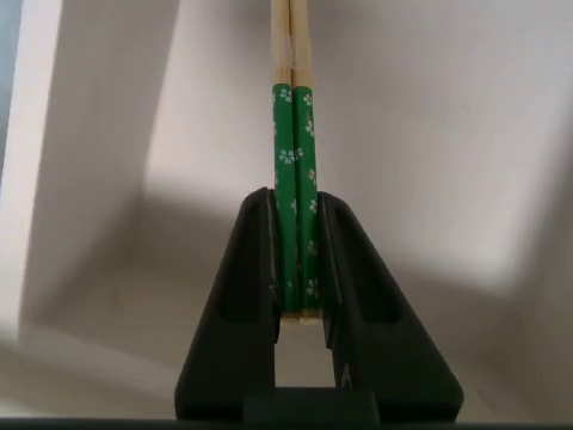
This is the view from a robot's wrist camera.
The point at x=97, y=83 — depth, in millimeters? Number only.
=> 184
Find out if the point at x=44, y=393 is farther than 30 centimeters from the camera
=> No
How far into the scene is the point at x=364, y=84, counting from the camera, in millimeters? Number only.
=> 264
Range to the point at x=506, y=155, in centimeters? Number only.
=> 26.7
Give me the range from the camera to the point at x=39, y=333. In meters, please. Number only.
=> 0.190
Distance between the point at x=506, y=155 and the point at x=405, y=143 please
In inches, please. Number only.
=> 2.6
